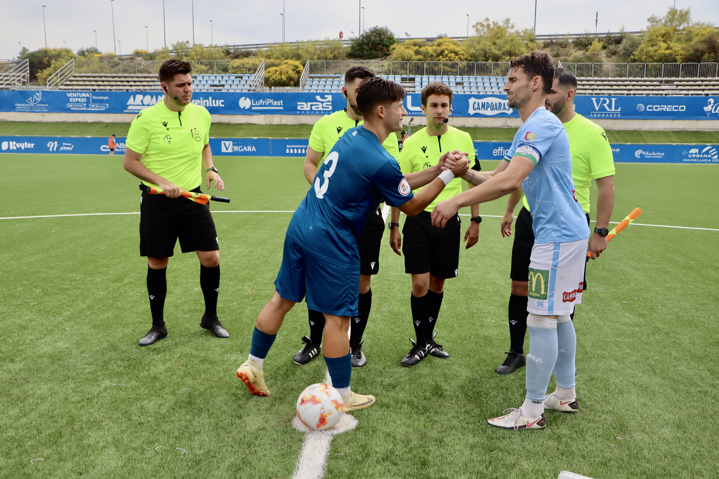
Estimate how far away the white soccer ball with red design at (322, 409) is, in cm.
292.4
